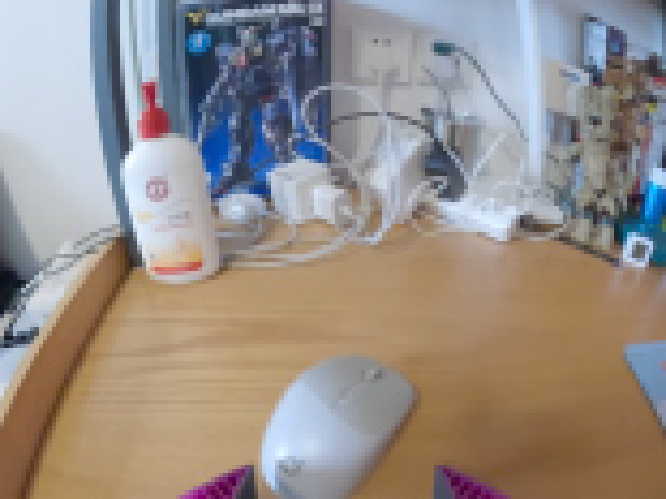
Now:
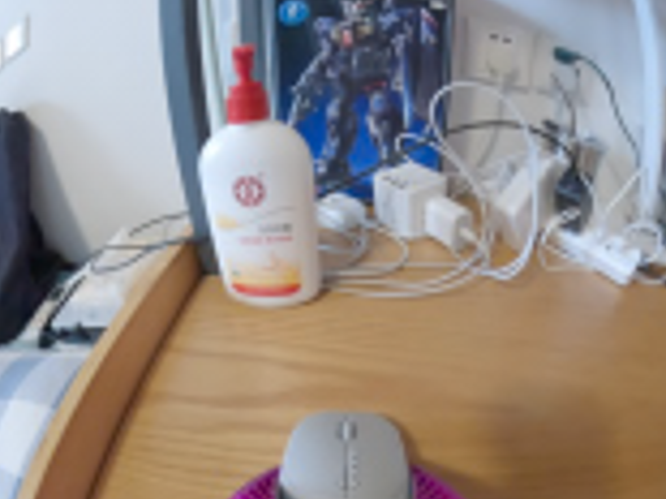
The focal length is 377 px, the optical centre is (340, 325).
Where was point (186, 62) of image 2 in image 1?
[112, 94]
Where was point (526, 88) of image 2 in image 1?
[407, 82]
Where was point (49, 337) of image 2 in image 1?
[9, 342]
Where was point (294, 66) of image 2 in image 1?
[201, 88]
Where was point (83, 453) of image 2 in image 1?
[39, 399]
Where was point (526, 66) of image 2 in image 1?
[406, 63]
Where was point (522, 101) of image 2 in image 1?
[402, 94]
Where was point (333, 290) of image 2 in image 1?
[231, 266]
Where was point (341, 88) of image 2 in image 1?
[239, 102]
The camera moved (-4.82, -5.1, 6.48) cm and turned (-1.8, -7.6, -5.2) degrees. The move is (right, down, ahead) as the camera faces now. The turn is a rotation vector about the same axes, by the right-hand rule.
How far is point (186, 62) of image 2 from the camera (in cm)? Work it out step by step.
Same point in image 1: (112, 94)
Lens distortion: too large to triangulate
Depth ≈ 21.0 cm
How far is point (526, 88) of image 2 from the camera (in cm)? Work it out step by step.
Same point in image 1: (407, 82)
Lens distortion: too large to triangulate
Depth ≈ 35.9 cm
